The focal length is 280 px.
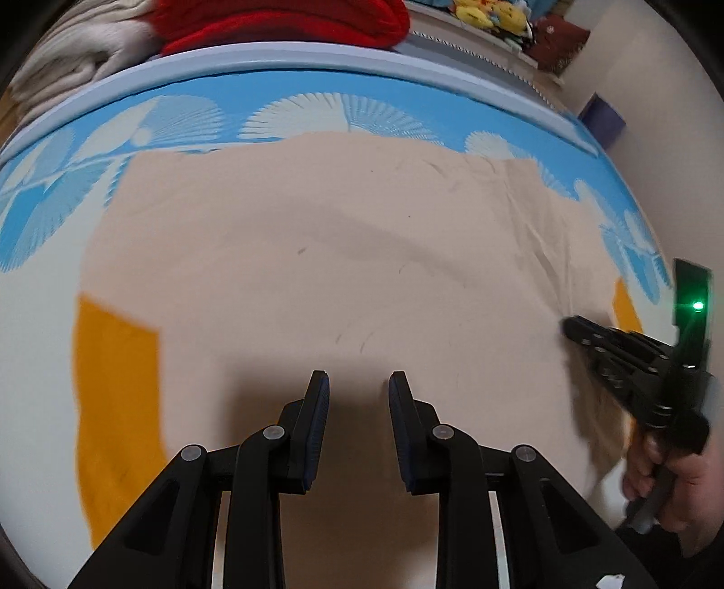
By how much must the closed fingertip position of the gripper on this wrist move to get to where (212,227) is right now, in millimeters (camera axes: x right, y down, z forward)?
(-111, -94, 52)

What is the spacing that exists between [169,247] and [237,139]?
0.537 ft

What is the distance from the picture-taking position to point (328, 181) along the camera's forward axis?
0.225 meters

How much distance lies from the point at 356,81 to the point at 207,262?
386 millimetres

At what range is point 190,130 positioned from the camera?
0.821ft

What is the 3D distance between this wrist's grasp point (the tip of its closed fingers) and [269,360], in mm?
64

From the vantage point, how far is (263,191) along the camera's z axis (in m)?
0.207

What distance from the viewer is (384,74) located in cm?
36.2

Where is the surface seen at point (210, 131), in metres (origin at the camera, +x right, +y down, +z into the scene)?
(-0.180, -0.210, 0.251)

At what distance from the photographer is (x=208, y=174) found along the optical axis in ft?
0.671

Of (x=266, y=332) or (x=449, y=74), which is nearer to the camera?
(x=266, y=332)

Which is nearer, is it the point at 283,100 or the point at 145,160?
the point at 145,160

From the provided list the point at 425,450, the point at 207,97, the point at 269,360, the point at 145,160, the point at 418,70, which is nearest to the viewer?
the point at 425,450

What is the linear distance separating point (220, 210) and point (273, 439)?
0.603 feet

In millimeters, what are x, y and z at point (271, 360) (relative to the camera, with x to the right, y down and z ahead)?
(-54, 33, 163)

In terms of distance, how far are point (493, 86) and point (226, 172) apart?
579 millimetres

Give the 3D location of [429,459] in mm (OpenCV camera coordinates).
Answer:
(20, 45, 71)

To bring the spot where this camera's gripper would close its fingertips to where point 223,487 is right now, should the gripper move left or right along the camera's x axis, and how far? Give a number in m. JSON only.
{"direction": "left", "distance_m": 0.041}

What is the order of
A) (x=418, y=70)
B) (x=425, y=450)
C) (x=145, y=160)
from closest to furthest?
(x=425, y=450), (x=145, y=160), (x=418, y=70)

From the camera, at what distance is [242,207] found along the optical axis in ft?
0.645

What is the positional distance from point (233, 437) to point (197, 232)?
146mm

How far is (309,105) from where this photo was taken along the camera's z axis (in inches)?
11.62

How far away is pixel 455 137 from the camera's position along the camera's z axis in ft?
1.089

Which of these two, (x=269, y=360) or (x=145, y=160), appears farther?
(x=145, y=160)

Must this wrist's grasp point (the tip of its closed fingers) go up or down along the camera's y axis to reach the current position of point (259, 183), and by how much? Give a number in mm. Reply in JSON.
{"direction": "up", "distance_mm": 138}

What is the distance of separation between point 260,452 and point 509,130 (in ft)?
1.973

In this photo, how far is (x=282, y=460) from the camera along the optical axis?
0.070m
